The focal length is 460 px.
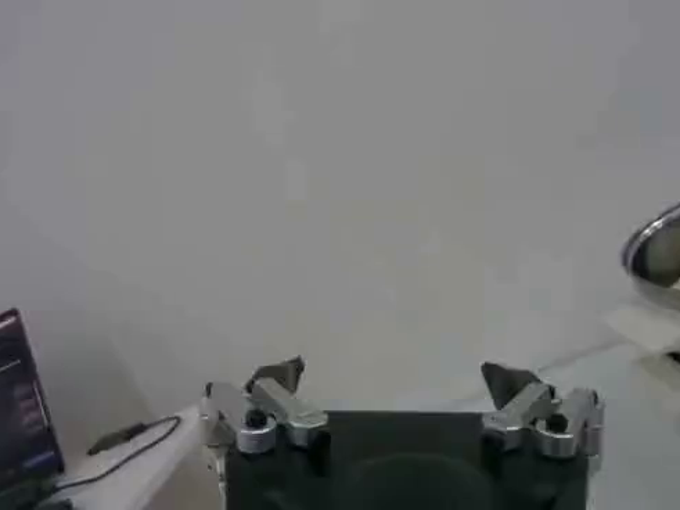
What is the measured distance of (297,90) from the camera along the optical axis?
0.66 m

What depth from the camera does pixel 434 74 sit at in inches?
24.68

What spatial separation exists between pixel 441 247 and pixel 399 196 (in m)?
0.10

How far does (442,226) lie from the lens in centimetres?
68.0

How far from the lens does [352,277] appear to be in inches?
28.44

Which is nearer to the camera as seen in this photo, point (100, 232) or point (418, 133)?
point (418, 133)

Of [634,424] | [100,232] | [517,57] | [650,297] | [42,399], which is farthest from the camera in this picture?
[100,232]

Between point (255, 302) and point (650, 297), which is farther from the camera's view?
point (255, 302)

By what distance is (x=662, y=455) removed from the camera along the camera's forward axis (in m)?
0.46

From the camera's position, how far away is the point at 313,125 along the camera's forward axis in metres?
0.67

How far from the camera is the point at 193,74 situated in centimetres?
67.9

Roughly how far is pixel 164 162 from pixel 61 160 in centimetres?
17.0

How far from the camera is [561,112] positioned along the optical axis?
2.006 ft

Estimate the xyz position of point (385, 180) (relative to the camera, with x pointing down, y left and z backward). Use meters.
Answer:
(-0.110, -0.069, -0.677)

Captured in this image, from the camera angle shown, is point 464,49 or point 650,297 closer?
point 650,297

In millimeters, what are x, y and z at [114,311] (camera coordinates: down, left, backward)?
(95, 381, -800)

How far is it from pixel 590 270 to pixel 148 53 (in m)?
0.73

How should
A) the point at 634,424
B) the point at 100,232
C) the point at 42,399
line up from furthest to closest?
the point at 100,232
the point at 42,399
the point at 634,424

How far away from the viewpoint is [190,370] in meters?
0.81

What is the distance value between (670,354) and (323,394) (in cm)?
53.5

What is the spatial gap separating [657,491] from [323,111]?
1.981 ft

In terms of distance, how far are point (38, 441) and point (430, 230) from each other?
65.3cm

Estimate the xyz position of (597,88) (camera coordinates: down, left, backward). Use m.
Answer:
(-0.227, -0.350, -0.594)
